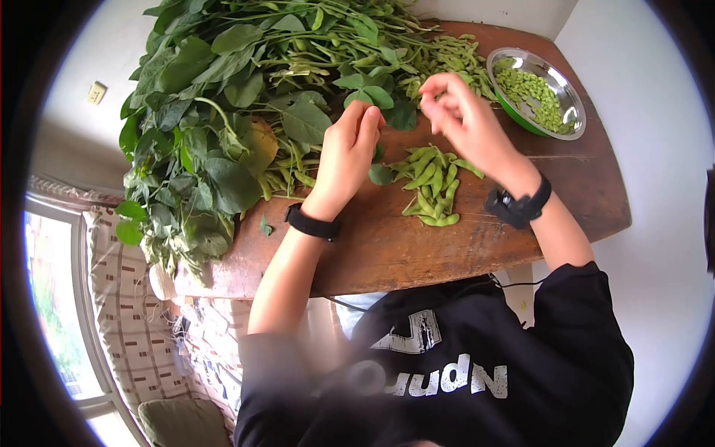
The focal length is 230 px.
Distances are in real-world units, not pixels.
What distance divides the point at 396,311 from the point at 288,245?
26.6 centimetres

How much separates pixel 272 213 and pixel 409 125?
26.8cm

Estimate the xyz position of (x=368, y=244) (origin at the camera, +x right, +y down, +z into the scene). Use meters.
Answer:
(-0.007, 0.032, 0.332)

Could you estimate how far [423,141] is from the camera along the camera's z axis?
354mm

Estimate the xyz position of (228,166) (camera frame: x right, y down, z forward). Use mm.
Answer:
(-201, -77, 263)

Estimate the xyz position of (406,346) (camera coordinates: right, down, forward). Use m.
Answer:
(0.043, 0.164, 0.269)

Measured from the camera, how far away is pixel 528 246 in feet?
1.001

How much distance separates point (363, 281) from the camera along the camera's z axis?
324mm

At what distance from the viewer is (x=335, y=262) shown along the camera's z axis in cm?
33.0

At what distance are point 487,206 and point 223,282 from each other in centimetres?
46.2

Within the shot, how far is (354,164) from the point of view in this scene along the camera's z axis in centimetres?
23.9

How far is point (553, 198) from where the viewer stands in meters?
0.221

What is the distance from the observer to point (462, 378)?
0.170 m

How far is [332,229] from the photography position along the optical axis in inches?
13.21

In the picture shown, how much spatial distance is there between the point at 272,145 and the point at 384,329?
1.278 ft

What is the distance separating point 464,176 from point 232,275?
16.96 inches

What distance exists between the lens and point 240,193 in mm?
289
